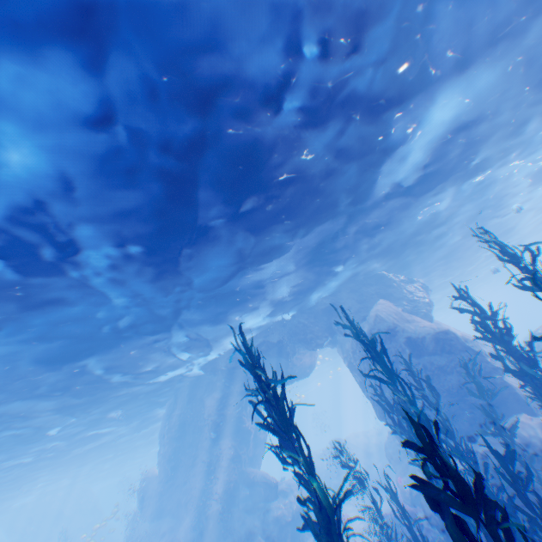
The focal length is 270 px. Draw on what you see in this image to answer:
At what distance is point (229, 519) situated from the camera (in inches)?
743

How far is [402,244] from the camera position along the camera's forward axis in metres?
16.9

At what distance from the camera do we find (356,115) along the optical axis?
25.8 feet

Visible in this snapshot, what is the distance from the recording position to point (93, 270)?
8.65 metres

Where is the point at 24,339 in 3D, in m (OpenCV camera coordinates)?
(-8.98, 2.50, 10.06)

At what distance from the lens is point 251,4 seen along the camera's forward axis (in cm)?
499

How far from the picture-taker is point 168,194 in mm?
7520

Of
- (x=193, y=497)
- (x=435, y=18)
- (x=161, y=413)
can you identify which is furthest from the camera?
(x=161, y=413)

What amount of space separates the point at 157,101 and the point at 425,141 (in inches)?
359

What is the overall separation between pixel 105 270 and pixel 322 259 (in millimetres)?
9729

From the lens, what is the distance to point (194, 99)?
231 inches

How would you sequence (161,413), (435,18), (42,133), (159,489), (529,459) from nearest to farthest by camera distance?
(42,133) < (435,18) < (529,459) < (159,489) < (161,413)

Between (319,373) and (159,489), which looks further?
(319,373)

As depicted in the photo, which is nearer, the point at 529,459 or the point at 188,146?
the point at 188,146

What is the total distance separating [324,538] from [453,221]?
18.3m

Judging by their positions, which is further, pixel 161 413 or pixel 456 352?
pixel 161 413

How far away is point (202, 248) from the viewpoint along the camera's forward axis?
32.4 feet

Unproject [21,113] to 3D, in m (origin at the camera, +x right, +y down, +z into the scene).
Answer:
(-4.48, -2.83, 4.97)

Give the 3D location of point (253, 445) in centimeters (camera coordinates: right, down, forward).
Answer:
(-145, 1479, 2332)

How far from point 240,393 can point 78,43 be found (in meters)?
20.8

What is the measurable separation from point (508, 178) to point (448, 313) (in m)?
49.5

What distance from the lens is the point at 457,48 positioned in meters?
7.38

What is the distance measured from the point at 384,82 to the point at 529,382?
8.72m
